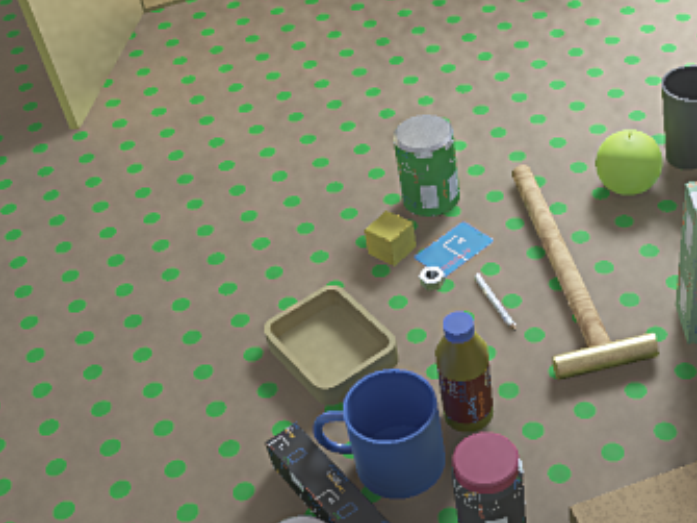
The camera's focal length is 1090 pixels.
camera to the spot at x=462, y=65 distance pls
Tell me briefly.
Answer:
Roughly 1.62 metres.
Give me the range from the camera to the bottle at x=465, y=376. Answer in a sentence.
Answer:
It's about 1.07 metres away.
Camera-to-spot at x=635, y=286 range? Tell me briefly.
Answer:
1.24 metres or so.
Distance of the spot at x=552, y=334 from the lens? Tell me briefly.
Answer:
1.21 metres or so.
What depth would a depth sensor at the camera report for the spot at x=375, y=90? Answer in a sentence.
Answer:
It's 1.60 metres away.
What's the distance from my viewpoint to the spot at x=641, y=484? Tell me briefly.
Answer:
Around 1.02 metres.
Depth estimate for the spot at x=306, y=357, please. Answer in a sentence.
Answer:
The depth is 1.24 metres.
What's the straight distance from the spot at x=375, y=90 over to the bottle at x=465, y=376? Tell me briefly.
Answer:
About 0.65 metres.
